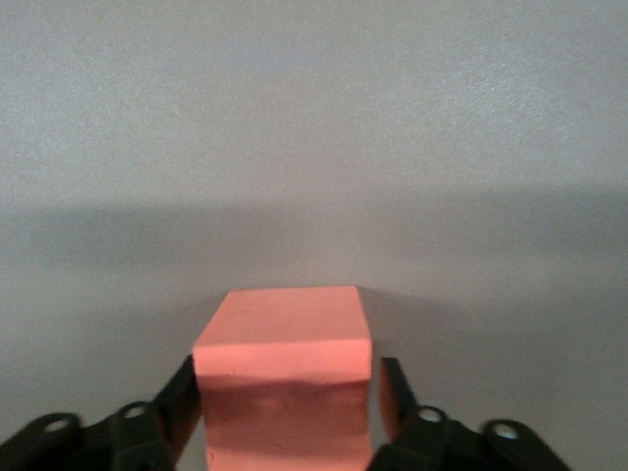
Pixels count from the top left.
| the pink block lateral displacement (mm; use signs: + is right) | -1 |
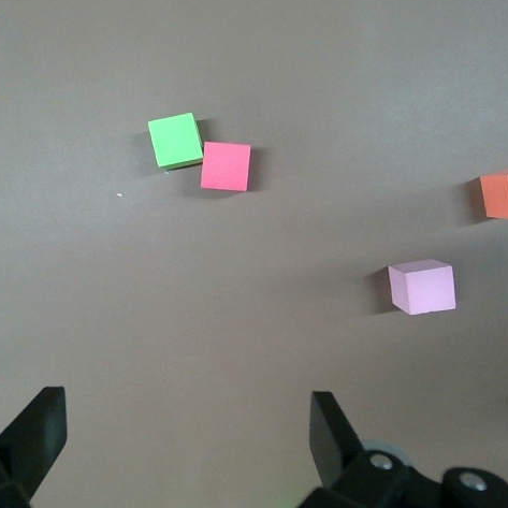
| the pink block at (227, 159) lateral displacement (mm; positive means right) | 26 |
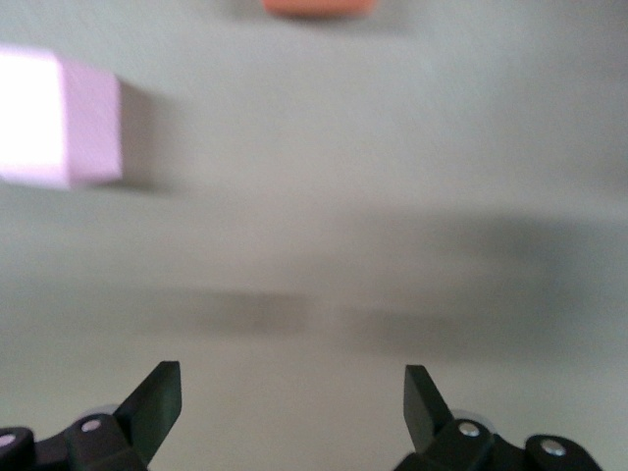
| the pink block lateral displacement (mm; positive means right) | -110 |
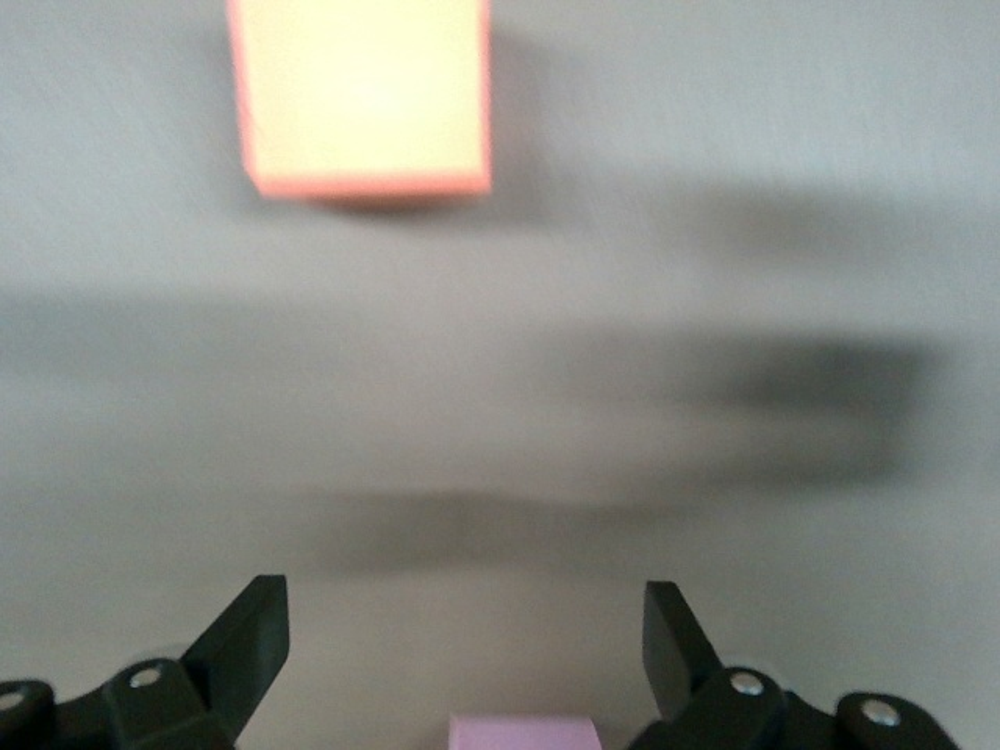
| the orange-red block lateral displacement (mm; positive means right) | -25 |
